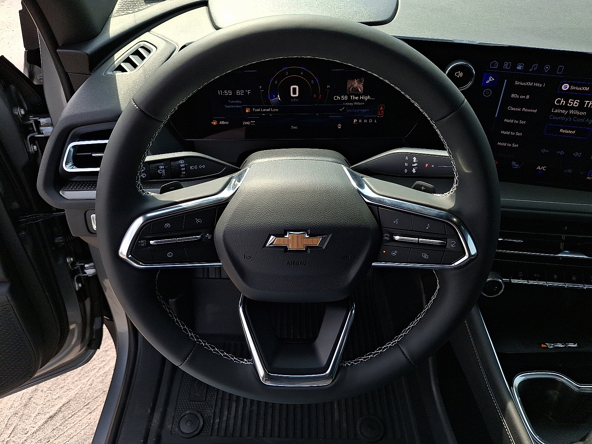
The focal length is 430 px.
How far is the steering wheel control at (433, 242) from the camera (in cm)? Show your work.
Opposite edges: (418, 240), (446, 243)
True span ≈ 2.7 cm
Apparent span = √((446 − 418)² + (243 − 240)²) = 28 px
Depth = focal length × true span ÷ apparent span = 430 × 2.7 ÷ 28 = 41.5 cm
